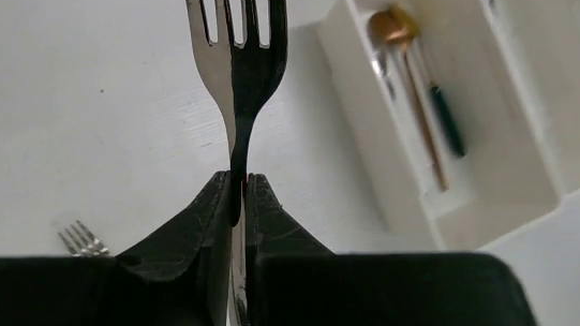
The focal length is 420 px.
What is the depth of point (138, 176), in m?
0.385
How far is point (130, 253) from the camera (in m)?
0.080
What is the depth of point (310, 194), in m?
0.424
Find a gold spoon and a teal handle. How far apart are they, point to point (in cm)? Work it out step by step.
Gold spoon: at (386, 27), depth ≈ 45.2 cm
Teal handle: at (450, 130), depth ≈ 45.6 cm
Gap in the image plane ≈ 13.2 cm
Depth gap = 45.6 − 45.2 = 0.4 cm
Total distance = √(gap in the image plane² + depth gap²) = √(13.2² + 0.4²) = 13.2 cm
